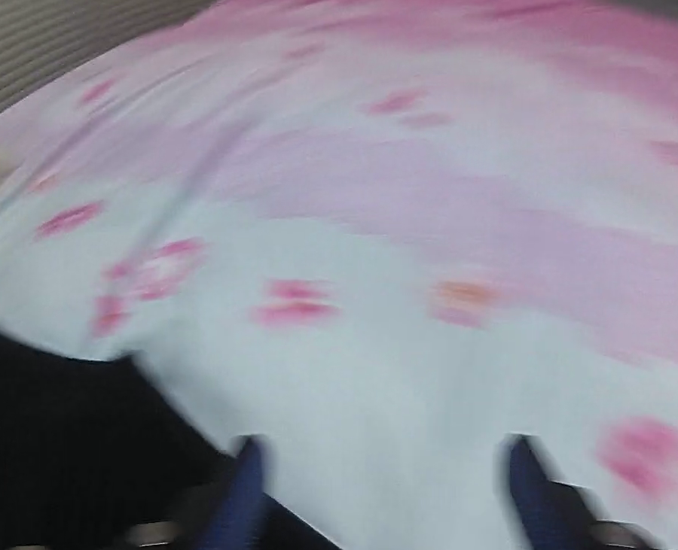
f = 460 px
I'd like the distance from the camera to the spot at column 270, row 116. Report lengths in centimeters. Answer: 51.3
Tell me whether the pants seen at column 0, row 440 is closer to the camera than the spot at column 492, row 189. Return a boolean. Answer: true
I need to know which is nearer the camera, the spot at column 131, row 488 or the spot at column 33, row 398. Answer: spot at column 131, row 488
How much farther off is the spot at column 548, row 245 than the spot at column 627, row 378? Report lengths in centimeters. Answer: 8.5
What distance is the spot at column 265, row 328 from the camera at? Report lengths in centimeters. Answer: 28.1
